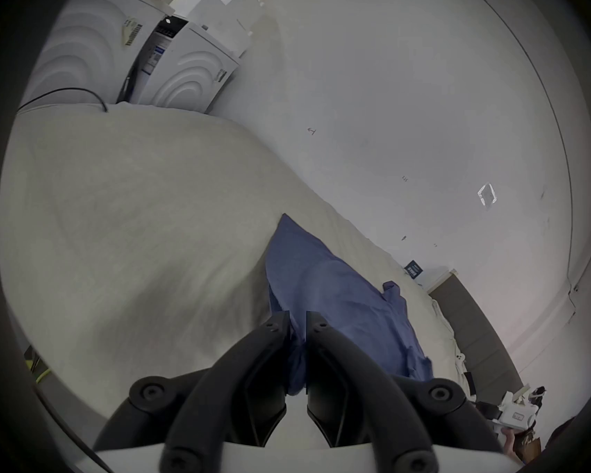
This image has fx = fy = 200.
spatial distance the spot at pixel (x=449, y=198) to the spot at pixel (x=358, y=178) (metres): 0.736
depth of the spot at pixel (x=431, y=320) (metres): 0.912
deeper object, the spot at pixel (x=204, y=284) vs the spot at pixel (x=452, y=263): spot at pixel (x=452, y=263)
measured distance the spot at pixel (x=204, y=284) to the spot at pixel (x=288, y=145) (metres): 1.086
